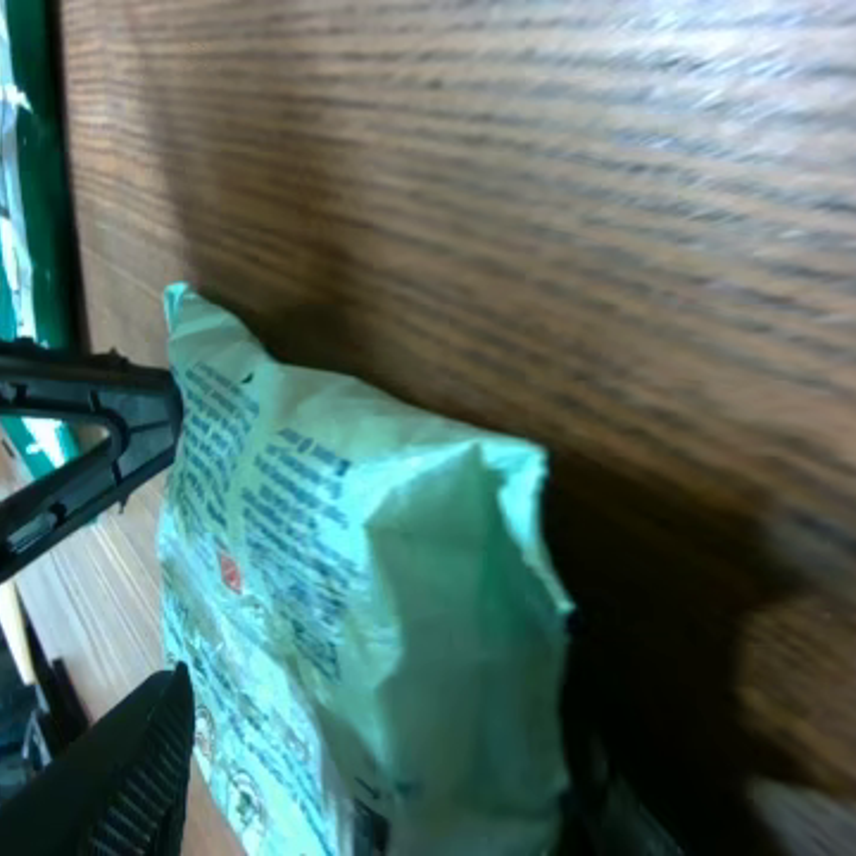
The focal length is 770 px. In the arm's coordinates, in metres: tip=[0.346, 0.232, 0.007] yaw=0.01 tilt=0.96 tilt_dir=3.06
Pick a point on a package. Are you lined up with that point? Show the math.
Package: pixel (364, 602)
Going straight down, the gripper lands at: (363, 708)
Error right in the image ~ 0.006 m
Error up in the image ~ 0.019 m
Image right, in the arm's axes = (cos(yaw), sin(yaw)) = (cos(0.01), sin(0.01)) = (1.000, 0.010)
Image up, in the arm's axes = (-sin(yaw), cos(yaw)) = (-0.010, 1.000)
Move = error right * image right + error up * image up = 0.006 * (1.000, 0.010) + 0.019 * (-0.010, 1.000) = (0.006, 0.019) m
New position = tip + move = (0.346, 0.232) + (0.006, 0.019) = (0.352, 0.251) m
Length of the move = sqrt(0.006**2 + 0.019**2) = 0.01992 m
Lined up (within 0.02 m)? 0.01992 < 0.02, so yes
